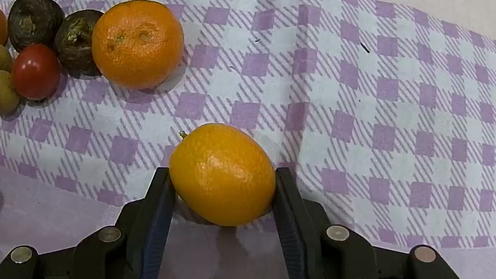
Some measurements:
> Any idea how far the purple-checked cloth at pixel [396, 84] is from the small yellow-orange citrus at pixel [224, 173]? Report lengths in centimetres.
around 11.0 centimetres
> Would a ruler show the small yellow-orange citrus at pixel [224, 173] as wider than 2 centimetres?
yes
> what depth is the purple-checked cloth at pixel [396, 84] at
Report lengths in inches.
around 5.8 inches
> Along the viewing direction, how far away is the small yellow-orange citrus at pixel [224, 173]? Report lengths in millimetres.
around 99 millimetres
